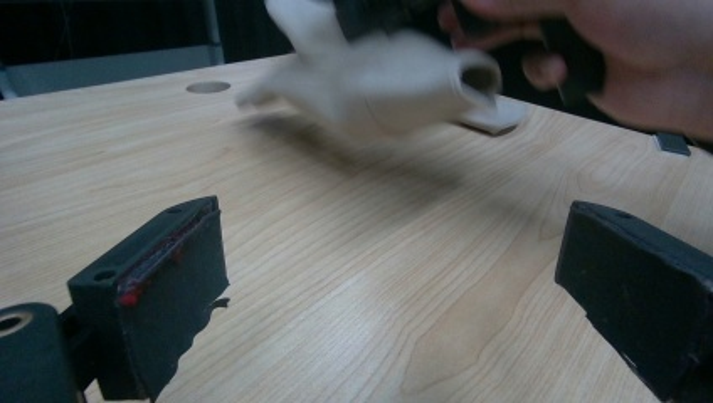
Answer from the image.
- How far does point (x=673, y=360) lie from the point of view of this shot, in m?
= 0.063
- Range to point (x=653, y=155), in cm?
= 31.0
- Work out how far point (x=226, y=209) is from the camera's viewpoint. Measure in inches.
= 8.9
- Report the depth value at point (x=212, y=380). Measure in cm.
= 13.5
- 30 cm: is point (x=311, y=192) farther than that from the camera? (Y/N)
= N
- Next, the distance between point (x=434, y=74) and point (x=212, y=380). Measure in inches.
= 7.0
